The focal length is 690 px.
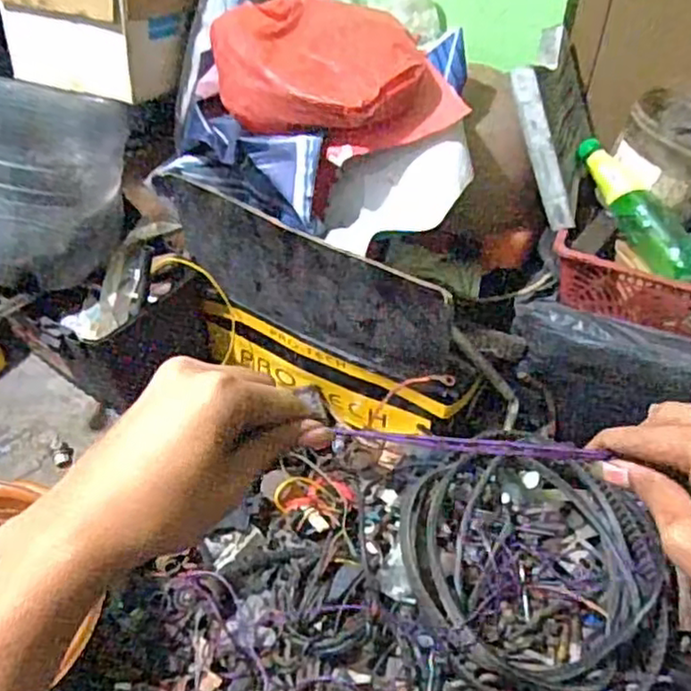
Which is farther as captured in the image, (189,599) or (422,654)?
(189,599)

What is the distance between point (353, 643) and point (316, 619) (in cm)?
4.7

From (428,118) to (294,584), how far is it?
21.16 inches

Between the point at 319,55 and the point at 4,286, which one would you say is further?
the point at 4,286

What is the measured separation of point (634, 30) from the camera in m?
0.882

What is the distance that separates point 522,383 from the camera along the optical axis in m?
0.899

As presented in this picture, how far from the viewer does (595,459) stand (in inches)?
14.81

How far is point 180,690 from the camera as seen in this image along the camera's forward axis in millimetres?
738

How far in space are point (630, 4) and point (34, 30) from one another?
745mm

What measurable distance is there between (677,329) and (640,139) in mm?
233

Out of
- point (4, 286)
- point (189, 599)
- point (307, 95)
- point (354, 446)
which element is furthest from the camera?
point (354, 446)

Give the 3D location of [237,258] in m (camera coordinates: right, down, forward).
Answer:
(-0.142, -0.114, 0.911)

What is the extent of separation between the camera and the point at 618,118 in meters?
0.933

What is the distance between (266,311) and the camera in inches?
37.12

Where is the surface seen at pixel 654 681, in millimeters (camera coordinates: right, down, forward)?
(314, 342, 702)

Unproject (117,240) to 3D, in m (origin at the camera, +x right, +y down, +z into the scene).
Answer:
(-0.319, -0.147, 0.970)

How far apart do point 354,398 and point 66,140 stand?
50.9cm

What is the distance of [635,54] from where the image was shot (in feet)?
2.931

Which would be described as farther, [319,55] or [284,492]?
[284,492]

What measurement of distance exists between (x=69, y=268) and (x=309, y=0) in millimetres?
460

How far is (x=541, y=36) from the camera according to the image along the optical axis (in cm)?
89.1

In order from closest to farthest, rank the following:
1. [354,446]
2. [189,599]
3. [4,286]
[189,599]
[4,286]
[354,446]

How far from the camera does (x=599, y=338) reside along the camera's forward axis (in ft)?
2.751
